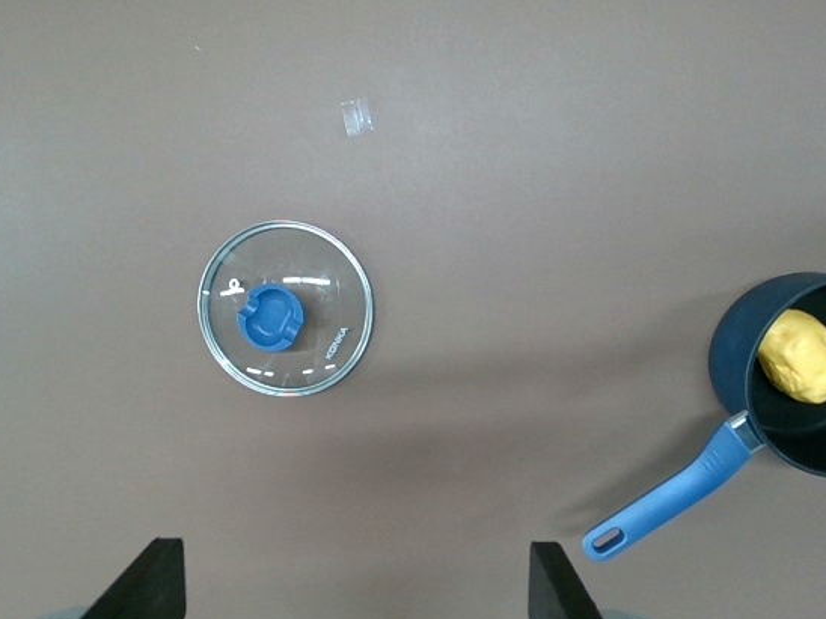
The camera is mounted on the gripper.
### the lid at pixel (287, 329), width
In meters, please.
0.173 m

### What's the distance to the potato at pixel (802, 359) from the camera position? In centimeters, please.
49.5 cm

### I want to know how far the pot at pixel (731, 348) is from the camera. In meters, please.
0.500 m

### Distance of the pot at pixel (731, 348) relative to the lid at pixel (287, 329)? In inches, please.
15.2 in

